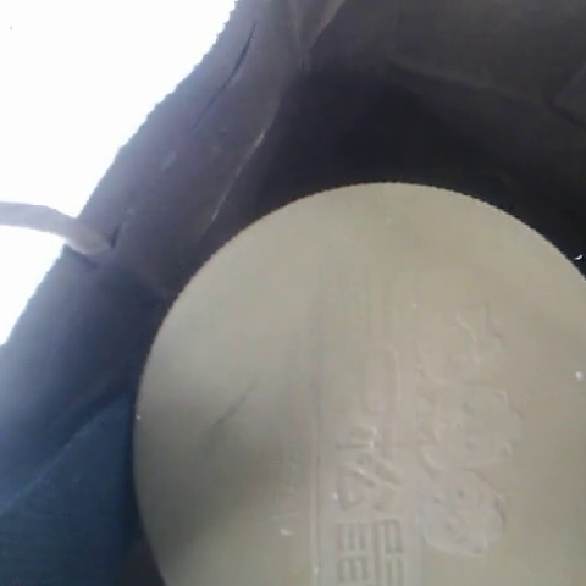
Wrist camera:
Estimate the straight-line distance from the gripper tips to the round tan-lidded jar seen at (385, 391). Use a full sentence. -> Measured at the fingertips, my distance to the round tan-lidded jar seen at (385, 391) is 0.014 m.
